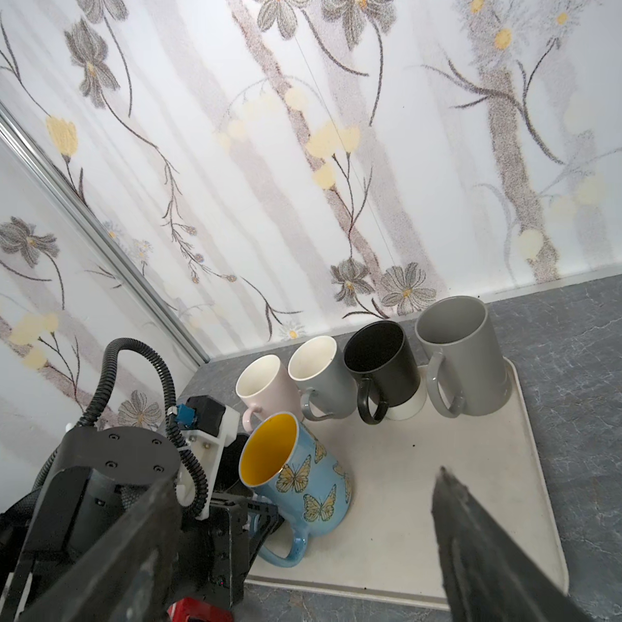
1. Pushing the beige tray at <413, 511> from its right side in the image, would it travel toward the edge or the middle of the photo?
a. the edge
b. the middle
b
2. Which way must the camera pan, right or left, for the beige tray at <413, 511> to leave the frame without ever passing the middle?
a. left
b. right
a
